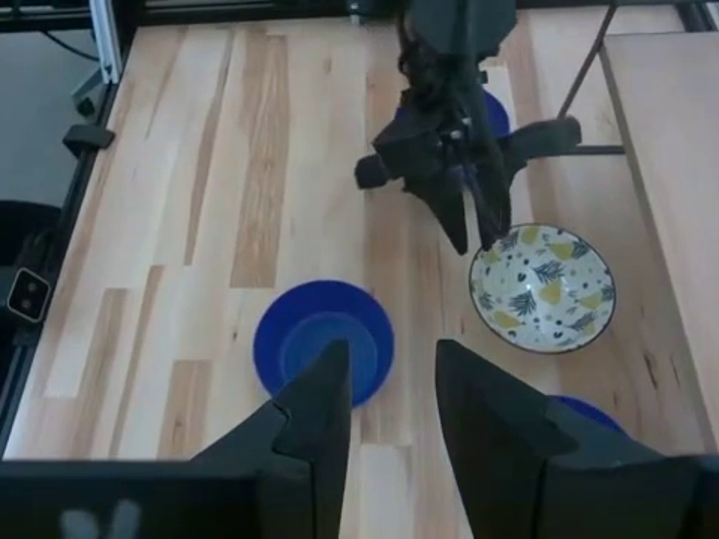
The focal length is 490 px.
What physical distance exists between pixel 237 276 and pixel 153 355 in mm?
108

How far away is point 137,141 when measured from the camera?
22.27 inches

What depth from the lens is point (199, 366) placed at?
44.3 centimetres

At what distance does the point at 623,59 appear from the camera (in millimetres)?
391

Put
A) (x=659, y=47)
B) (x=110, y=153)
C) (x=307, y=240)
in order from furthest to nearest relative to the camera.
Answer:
(x=110, y=153) > (x=307, y=240) > (x=659, y=47)

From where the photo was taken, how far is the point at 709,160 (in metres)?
0.345

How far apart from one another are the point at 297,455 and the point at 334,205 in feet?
1.524

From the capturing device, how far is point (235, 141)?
55.9 cm

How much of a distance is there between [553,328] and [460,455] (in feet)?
1.242

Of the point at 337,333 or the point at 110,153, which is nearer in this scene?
the point at 337,333

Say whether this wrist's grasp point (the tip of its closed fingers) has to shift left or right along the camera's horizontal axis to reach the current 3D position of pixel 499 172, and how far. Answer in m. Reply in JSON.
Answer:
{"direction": "right", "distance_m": 0.092}

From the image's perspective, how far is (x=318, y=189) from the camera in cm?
52.4

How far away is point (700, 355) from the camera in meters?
0.285

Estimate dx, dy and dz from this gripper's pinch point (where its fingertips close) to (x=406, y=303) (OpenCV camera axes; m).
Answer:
(0.036, 0.013, 0.352)

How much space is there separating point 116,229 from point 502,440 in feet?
1.732

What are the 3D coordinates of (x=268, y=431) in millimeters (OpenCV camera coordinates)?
(-12, 22, 65)

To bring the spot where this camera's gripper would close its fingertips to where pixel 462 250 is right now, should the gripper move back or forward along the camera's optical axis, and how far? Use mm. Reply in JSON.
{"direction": "forward", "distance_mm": 321}

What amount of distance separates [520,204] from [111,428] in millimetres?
444

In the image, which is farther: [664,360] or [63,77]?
[63,77]

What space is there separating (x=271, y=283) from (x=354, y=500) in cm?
21.0

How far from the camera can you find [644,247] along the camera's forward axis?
1.563 ft

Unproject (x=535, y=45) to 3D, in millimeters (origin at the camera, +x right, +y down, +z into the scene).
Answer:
(218, -277, 606)

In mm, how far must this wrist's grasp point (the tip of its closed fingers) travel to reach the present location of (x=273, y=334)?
336

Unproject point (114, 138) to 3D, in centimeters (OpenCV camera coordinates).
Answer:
(-29.1, -15.6, 56.9)

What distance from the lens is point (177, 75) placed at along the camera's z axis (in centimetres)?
61.1

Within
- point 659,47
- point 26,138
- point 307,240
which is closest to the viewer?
point 659,47

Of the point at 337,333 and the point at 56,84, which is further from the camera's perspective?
the point at 56,84
